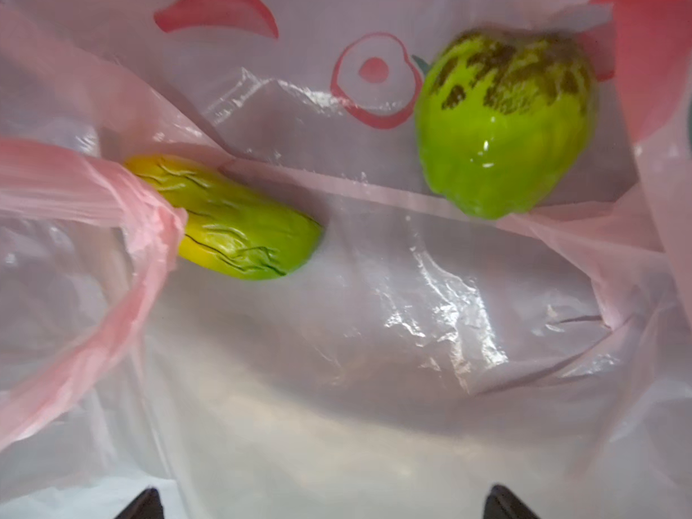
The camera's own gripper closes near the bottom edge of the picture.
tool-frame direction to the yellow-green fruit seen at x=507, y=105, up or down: up
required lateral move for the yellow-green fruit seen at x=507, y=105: right
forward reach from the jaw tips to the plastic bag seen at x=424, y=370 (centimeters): 12
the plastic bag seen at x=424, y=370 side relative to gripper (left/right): right
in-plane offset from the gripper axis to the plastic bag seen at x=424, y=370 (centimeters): right: 7, then down: 5
